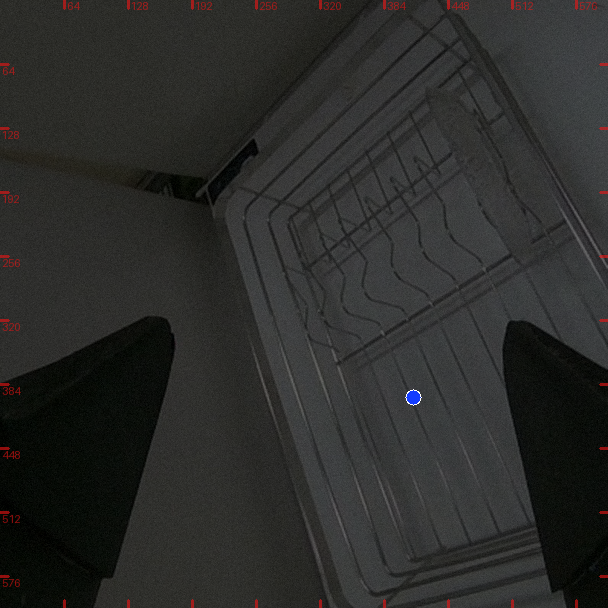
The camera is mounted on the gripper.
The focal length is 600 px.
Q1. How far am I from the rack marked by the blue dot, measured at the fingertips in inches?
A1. Approx. 17in

